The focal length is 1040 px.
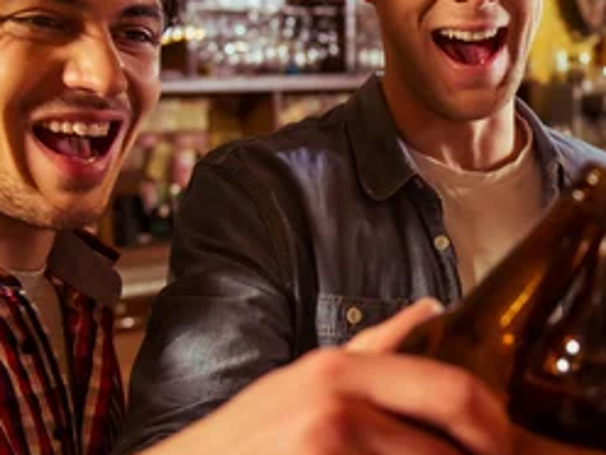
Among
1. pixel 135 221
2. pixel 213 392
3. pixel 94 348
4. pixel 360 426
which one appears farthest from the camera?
pixel 135 221

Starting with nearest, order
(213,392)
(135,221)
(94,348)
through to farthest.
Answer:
(213,392)
(94,348)
(135,221)

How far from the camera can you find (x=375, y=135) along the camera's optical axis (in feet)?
4.67

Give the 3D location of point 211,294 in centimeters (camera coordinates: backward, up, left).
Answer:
(-120, -8, 10)

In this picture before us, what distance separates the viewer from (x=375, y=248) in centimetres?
133

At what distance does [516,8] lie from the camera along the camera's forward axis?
144 centimetres

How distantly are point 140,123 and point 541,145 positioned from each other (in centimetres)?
59

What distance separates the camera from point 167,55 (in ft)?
15.5

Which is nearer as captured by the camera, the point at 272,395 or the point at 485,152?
the point at 272,395

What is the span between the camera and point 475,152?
4.93 ft

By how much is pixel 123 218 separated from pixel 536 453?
4.40 metres

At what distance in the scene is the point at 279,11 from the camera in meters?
4.99

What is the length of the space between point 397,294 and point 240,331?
0.81 feet

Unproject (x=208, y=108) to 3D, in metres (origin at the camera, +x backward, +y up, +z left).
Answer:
(-5.34, 0.60, 0.46)

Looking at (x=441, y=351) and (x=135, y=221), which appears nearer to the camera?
(x=441, y=351)

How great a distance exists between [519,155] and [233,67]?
3.44 m

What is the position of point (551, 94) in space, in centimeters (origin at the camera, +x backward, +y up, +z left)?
(-589, 77, -143)

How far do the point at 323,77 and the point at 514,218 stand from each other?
3747 millimetres

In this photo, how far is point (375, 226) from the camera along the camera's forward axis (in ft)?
4.42

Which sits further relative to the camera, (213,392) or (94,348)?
(94,348)

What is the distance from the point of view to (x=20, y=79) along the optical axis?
1234 mm

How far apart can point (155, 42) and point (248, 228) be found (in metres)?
0.29

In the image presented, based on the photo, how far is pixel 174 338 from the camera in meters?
1.17
